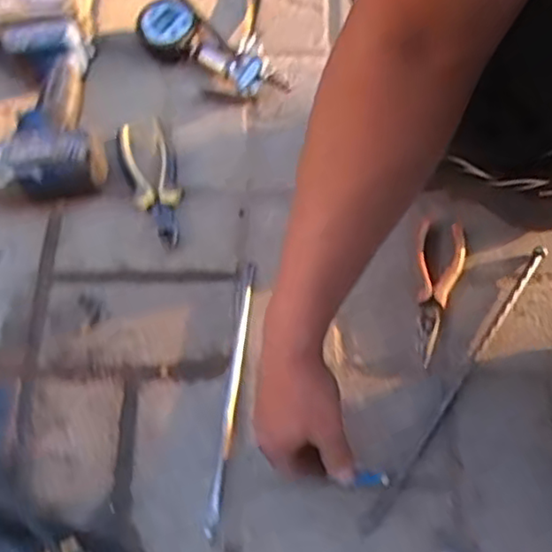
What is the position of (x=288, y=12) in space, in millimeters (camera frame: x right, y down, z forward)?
(17, -324, 819)

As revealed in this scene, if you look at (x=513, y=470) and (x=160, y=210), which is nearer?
(x=513, y=470)

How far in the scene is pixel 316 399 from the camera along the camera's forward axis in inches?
18.54

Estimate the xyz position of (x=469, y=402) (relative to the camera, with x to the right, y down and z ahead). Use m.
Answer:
(0.179, 0.117, 0.601)

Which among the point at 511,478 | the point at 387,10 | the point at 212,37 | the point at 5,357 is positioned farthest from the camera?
the point at 212,37

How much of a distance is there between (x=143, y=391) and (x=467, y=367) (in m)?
0.304

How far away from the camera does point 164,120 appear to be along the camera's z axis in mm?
747

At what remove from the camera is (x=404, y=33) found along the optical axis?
1.156 ft

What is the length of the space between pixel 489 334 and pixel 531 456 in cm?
12.0

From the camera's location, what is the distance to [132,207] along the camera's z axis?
0.689 meters

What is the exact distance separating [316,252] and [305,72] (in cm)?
40.6

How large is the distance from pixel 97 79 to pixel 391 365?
0.453 meters

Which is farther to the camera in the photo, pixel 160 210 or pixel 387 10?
pixel 160 210

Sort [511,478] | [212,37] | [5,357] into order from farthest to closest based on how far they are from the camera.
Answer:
[212,37] → [5,357] → [511,478]

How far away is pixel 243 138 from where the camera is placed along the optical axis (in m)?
0.741

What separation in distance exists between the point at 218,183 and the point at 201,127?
0.081 meters

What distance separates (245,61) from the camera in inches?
29.48

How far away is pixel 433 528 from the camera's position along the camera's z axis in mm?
555

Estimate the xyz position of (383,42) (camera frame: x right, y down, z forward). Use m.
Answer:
(0.060, -0.129, 0.364)

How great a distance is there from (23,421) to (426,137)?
44.7 cm

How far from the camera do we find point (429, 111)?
1.282 ft

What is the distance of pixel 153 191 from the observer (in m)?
0.699

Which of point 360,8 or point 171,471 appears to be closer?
point 360,8
